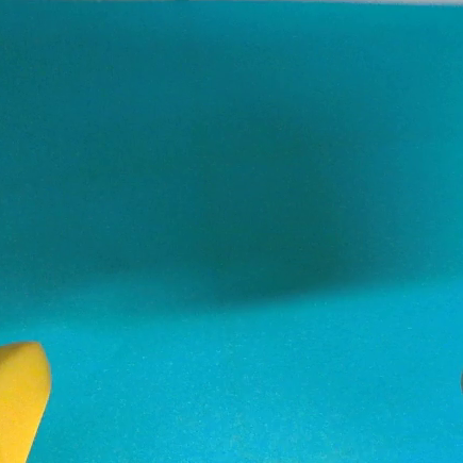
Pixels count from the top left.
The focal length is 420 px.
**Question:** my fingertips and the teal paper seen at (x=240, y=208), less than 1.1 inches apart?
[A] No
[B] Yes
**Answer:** A

